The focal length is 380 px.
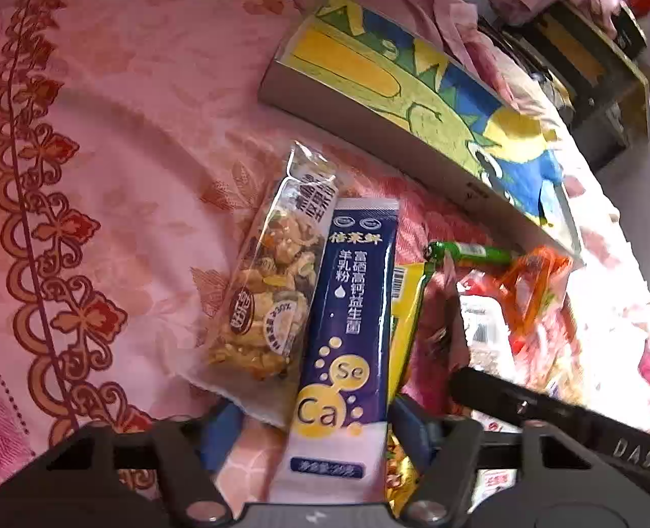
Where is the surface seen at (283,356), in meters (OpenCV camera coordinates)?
(-0.017, 0.037, 0.147)

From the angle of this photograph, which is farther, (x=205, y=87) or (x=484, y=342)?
(x=205, y=87)

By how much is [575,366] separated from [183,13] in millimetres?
509

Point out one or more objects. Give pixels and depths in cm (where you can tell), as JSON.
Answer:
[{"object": "yellow bar", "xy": [403, 324], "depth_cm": 17.8}, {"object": "navy sachet", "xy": [345, 334], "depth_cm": 15.6}, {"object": "clear nut packet", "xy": [274, 283]}]

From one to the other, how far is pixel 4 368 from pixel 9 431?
0.080 ft

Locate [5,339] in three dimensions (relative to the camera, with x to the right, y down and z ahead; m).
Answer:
(-0.126, 0.025, 0.106)

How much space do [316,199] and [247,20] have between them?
0.861 feet

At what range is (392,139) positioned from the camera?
0.860 feet

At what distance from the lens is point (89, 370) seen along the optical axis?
4.81 inches

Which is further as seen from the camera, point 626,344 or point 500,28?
point 500,28

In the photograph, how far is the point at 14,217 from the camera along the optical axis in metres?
0.131

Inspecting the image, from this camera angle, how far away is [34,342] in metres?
0.113

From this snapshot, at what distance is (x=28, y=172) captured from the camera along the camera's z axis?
0.470 ft

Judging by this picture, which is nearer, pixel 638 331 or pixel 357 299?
pixel 357 299

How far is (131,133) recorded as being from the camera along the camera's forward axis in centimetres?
17.9

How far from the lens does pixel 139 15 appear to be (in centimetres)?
24.1

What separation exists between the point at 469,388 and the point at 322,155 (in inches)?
6.98

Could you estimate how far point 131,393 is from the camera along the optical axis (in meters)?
0.129
